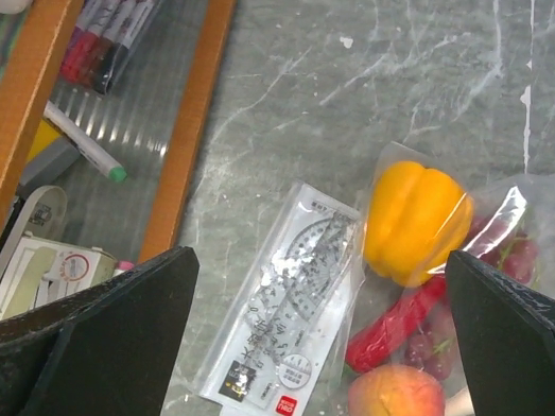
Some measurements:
Which direction, right or left, takes the gripper closer to the yellow bell pepper? Answer: Right.
Suppose the gripper extends 5 cm forward. Do the fingertips end up short of the point level with the yellow bell pepper? Answer: Yes.
